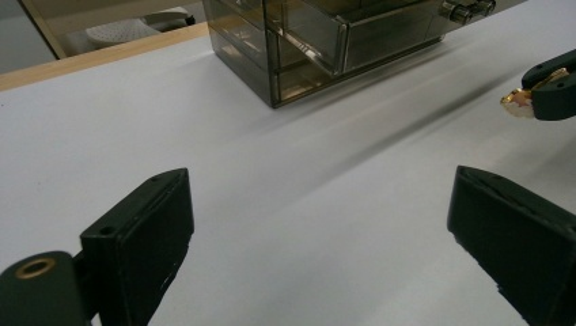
Is the surface at (x=348, y=128) nearer the camera than the surface at (x=300, y=242), or is it the reverse? surface at (x=300, y=242)
Need depth of the surface at (x=37, y=292) from the camera. Give it in cm. Round it. 5
which of the surface at (x=401, y=136) and the surface at (x=443, y=74) does the camera see from farther away surface at (x=443, y=74)
distance from camera to the surface at (x=223, y=285)? Give it in cm. Round it. 16
Using depth, how far is the surface at (x=223, y=285) from the surface at (x=49, y=169)? Give it in cm. Round it. 17
Give me the depth of the surface at (x=49, y=169). Give it in cm. Round it. 22
